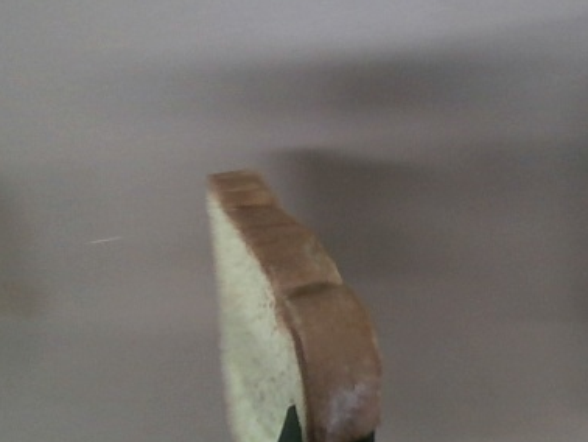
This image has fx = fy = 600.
depth to the bread @ [285, 333] (cm): 14.6
depth to point [473, 108] (cm): 34.2
depth to point [7, 67] (cm): 36.7
depth to point [89, 72] (cm): 36.2
depth to point [333, 168] (cm): 36.3
depth to point [64, 142] (cm): 37.7
point [395, 416] observed depth (cm): 41.4
range to point [389, 394] (cm): 40.9
